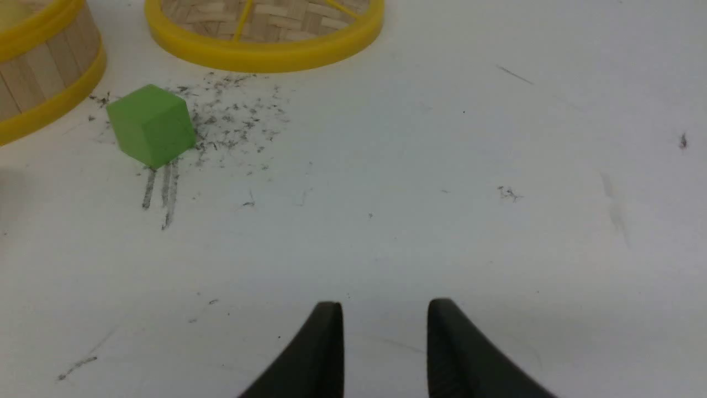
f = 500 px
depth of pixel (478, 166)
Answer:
Its depth is about 331 millimeters.
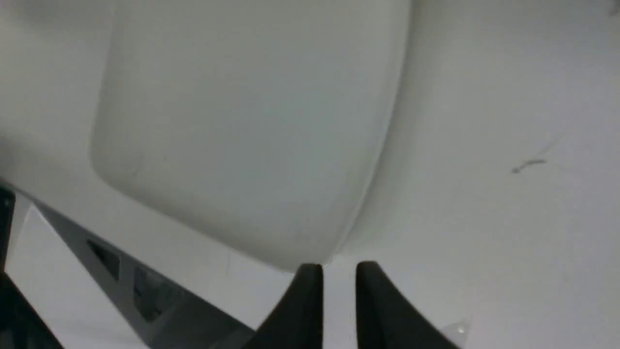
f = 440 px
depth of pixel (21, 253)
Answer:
Its depth is about 483 millimeters.
